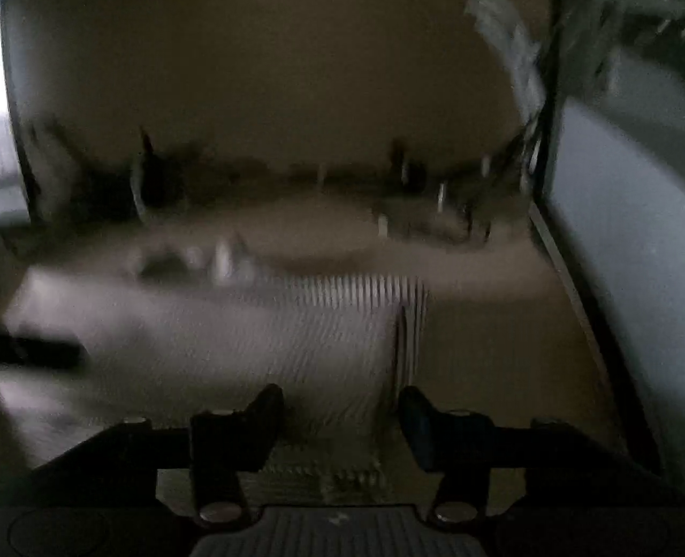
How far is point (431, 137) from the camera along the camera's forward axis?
0.36 meters

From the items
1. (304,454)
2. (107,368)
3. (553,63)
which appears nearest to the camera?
(304,454)

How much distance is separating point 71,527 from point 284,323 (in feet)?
0.54

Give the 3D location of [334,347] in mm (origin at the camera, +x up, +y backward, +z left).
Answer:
(-33, -193, 4)

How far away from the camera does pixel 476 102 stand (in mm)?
332

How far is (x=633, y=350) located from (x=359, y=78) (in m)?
0.31

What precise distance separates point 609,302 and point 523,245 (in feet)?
0.39

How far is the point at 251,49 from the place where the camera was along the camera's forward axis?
12.62 inches

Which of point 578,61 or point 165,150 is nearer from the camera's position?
point 578,61

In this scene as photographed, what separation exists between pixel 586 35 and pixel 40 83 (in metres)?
0.56

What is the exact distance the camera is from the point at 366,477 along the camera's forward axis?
15.0 cm

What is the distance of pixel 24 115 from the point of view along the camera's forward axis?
35.8 cm

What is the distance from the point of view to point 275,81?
339 mm

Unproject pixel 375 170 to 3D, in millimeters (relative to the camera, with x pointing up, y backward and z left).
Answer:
(105, -378, -32)

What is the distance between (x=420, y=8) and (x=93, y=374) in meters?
0.37

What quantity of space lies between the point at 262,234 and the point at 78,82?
0.30m

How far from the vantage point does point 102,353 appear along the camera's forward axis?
0.20m

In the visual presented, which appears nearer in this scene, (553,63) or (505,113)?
(553,63)

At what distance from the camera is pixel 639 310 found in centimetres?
15.9

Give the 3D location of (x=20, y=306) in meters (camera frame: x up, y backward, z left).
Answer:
(-0.016, -0.229, 0.244)

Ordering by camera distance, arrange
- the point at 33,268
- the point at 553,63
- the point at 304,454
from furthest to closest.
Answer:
the point at 33,268 → the point at 553,63 → the point at 304,454

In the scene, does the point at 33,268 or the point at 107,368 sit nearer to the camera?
the point at 107,368

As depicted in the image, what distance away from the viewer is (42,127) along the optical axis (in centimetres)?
36.8
